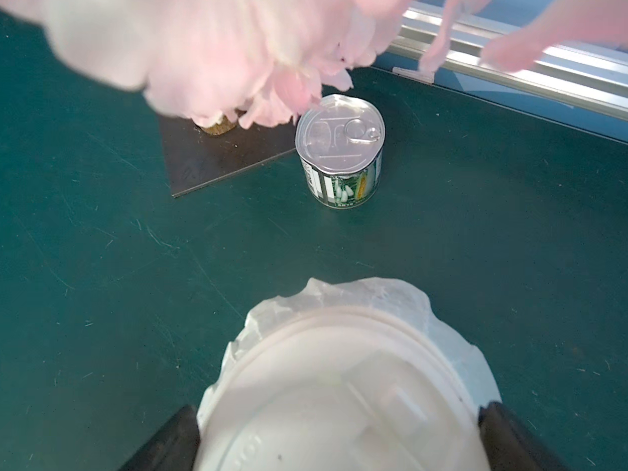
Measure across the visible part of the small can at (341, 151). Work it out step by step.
Actual size ≈ 7.4 cm
Edges: (296, 146), (381, 156)
Size in pixels = √((381 − 296)² + (156 − 146)²) = 86 px
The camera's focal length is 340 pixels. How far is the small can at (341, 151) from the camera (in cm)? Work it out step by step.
Distance = focal length × actual size ÷ size in pixels = 340 × 7.4 ÷ 86 = 29.3 cm
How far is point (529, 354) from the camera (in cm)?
27.8
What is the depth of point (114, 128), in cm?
39.7
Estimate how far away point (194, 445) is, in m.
0.09
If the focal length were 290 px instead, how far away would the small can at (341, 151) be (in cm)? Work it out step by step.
Distance = focal length × actual size ÷ size in pixels = 290 × 7.4 ÷ 86 = 25.0 cm
